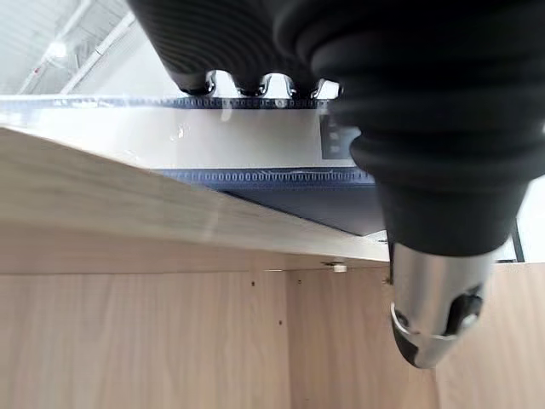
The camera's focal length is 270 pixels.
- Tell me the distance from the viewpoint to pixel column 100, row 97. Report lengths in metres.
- about 0.121 m
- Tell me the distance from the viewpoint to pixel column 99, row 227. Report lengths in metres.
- about 0.075 m
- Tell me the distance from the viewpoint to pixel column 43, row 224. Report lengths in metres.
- about 0.067 m
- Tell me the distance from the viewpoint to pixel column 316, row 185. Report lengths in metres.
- about 0.108 m
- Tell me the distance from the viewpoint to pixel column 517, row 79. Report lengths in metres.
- about 0.045 m
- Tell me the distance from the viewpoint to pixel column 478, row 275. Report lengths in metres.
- about 0.067 m
